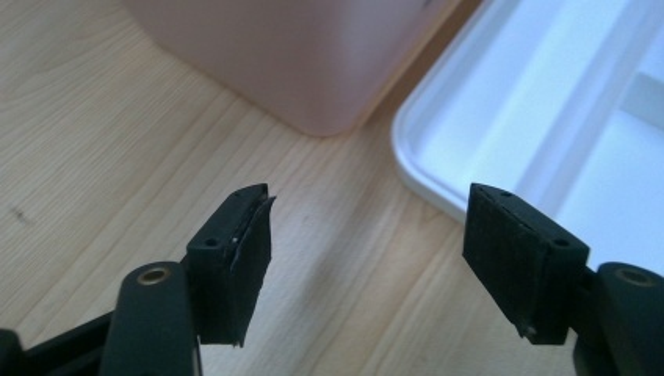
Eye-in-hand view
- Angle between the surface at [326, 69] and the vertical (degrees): 3°
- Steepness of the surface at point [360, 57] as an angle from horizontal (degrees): 88°
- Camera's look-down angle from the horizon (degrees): 71°
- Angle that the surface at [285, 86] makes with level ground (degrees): 87°
